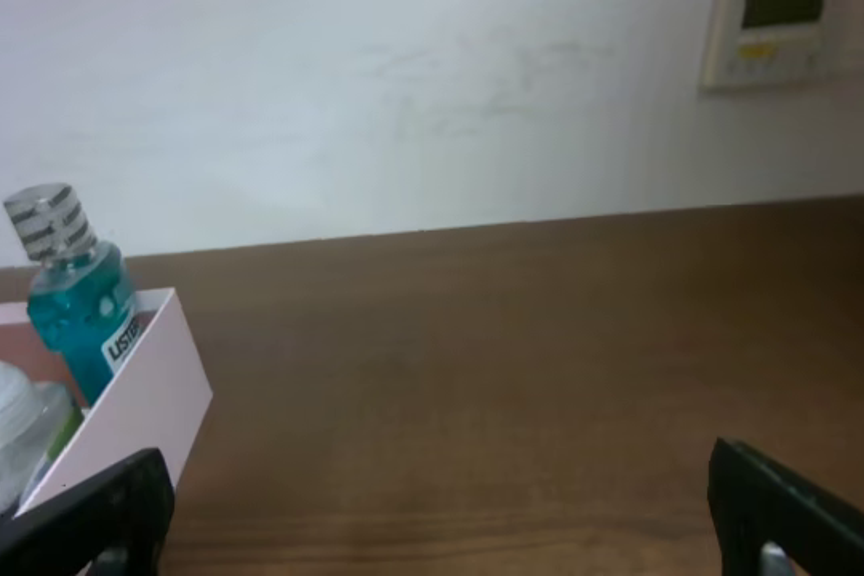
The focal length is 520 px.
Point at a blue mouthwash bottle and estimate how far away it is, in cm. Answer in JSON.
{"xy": [88, 327], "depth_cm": 27.1}
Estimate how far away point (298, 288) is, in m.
0.524
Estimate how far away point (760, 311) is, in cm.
42.9
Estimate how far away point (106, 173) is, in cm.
57.7
